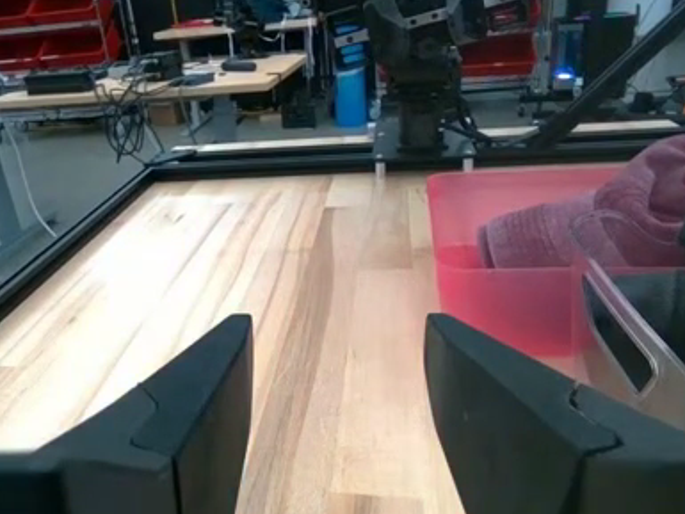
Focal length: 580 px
Judge whether pixel x=178, y=112 lies more than 4 meters away from the camera. Answer yes or no.
Answer:
no
Find the depth of pixel x=203, y=79. I need it in m.
Answer:
2.13 meters
Find the distance between pixel x=201, y=36 and the camera. I need it in m.
Answer:
4.06 meters
I'd like the distance from the camera to pixel x=335, y=409. I need it in m.
Answer:
0.35 meters
How far is pixel x=178, y=112 located from pixel x=203, y=79 (m)?
Answer:
0.95 meters
How far does the camera sit from pixel x=420, y=95 (m)?
Answer:
0.73 meters
